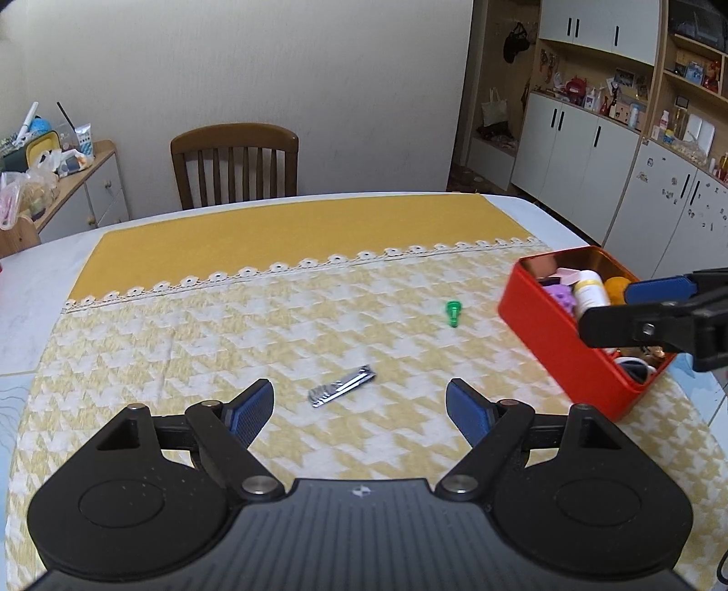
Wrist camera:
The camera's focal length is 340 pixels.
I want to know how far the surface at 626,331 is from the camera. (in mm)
Roughly 120 millimetres from the viewpoint.
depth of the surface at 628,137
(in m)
Around 1.370 metres.
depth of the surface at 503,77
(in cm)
240.4 centimetres, roughly.
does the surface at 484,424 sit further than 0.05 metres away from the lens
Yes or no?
Yes
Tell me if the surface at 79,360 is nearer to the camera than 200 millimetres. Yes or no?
No
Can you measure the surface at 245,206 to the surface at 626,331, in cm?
It comes to 51.7 centimetres.
